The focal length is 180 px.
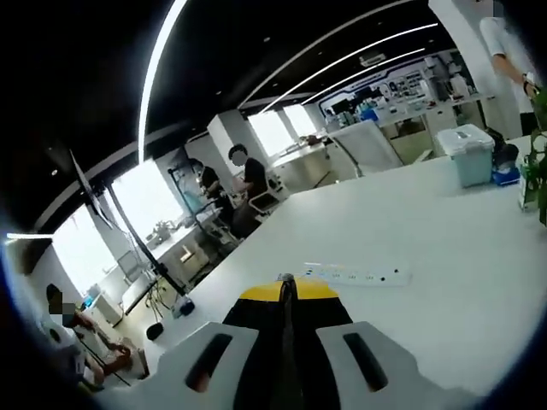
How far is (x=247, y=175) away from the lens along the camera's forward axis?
7.430 feet

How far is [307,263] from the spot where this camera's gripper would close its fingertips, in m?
0.390

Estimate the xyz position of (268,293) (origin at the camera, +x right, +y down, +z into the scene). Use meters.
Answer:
(-0.008, 0.050, 0.086)

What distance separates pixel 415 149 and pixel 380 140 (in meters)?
2.826

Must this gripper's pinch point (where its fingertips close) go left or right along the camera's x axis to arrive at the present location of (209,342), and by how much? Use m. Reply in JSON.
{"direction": "left", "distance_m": 0.037}

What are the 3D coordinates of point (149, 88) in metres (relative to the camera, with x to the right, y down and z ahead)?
(-1.635, -1.345, 1.421)

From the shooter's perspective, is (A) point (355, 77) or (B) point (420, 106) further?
(A) point (355, 77)

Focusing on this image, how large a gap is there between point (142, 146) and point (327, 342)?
4054mm

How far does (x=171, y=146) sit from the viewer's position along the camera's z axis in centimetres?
416.9

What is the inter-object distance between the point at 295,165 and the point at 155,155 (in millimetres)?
3719

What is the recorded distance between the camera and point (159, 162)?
12.715ft

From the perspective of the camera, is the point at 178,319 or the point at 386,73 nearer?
the point at 178,319

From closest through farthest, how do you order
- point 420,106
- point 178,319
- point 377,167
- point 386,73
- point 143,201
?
1. point 178,319
2. point 377,167
3. point 420,106
4. point 143,201
5. point 386,73

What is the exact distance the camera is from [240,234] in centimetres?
237.7

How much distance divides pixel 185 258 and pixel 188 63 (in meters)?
3.590

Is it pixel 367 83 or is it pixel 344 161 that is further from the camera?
pixel 367 83

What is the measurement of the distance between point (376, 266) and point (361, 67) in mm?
6389

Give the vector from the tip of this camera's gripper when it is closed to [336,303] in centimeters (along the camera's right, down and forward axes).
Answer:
(1.5, -0.3, -5.1)

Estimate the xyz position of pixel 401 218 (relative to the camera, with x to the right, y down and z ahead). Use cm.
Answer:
(33.3, 5.5, 43.1)

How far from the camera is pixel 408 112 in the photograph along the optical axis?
1.992 m

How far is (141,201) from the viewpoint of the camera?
334.8cm

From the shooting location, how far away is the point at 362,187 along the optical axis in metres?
0.740

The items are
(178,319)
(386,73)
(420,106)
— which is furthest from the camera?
(386,73)

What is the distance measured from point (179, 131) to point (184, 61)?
2463 millimetres

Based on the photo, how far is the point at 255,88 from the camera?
3826 mm

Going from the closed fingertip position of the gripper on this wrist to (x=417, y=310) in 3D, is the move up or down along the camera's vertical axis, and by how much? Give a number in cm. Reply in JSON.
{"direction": "down", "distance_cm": 13.3}

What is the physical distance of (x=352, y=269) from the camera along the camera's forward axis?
38.1 centimetres
